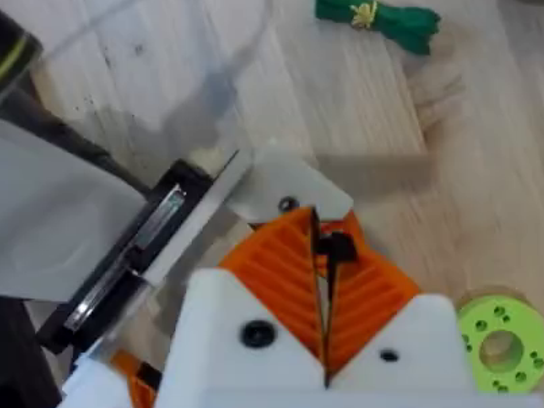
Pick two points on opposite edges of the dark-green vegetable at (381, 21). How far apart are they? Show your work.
True span: about 9.5 cm
Edges: (315, 5), (434, 34)
Span in the image = sqrt((434 - 315)^2 + (34 - 5)^2) = 122 px
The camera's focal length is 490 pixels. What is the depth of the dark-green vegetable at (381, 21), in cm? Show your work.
Depth = focal length * true span / span in the image = 490 * 9.5 / 122 = 38.2 cm
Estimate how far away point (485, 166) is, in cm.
41.7
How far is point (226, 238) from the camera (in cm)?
41.1
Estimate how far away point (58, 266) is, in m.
0.195
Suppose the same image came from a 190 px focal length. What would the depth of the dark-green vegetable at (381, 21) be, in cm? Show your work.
Depth = focal length * true span / span in the image = 190 * 9.5 / 122 = 14.8 cm
